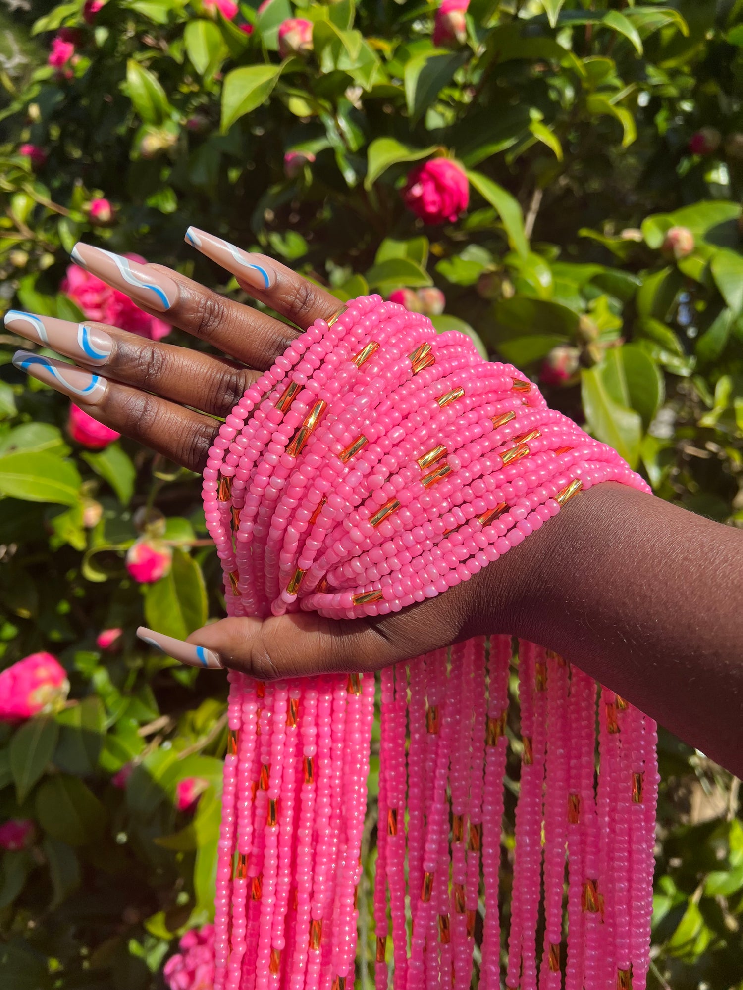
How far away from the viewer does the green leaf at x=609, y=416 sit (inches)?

17.3 in.

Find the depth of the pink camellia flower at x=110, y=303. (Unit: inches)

18.2 in.

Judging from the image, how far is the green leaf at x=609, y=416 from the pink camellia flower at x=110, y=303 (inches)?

10.4 in.

